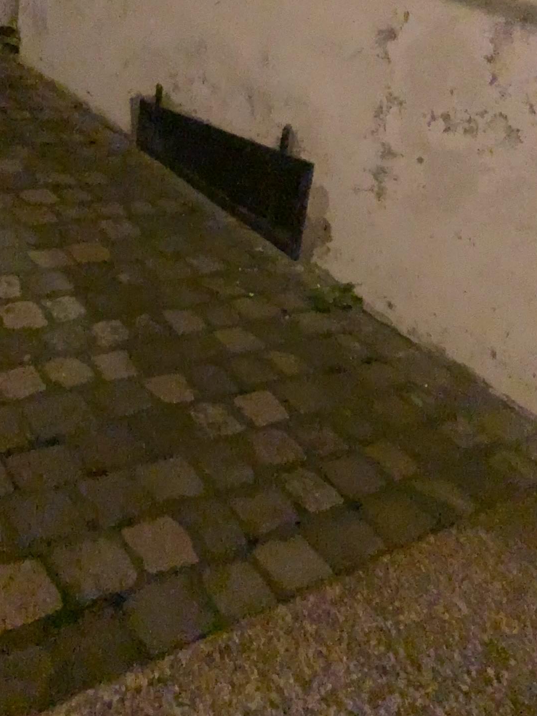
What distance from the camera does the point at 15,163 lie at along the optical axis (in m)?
2.14

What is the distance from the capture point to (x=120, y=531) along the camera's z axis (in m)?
1.14

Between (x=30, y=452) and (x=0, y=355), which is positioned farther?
(x=0, y=355)

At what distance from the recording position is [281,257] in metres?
1.99

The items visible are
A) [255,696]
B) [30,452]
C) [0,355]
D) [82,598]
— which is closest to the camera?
[255,696]

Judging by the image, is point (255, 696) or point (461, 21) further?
point (461, 21)

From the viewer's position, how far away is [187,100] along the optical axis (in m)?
2.25

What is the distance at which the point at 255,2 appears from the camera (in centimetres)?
194

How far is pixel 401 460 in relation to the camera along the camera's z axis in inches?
55.0

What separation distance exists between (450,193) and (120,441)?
2.74ft

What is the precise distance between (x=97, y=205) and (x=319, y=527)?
115cm

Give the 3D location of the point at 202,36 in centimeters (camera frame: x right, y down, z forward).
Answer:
(-18, -88, 213)

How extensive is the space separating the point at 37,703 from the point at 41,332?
757mm

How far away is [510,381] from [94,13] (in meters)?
1.82

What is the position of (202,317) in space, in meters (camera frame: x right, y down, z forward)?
(-0.14, -0.08, 1.68)

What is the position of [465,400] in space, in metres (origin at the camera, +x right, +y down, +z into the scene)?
(0.39, 0.08, 1.61)

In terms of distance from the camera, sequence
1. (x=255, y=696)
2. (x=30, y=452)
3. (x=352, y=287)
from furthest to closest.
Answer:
(x=352, y=287) → (x=30, y=452) → (x=255, y=696)

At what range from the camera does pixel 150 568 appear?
110 centimetres

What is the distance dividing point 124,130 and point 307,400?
1.41m

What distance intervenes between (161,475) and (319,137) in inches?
38.5

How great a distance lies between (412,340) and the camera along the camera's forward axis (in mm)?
1777

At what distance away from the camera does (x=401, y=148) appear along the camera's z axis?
66.4 inches

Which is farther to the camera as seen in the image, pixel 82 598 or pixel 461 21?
pixel 461 21
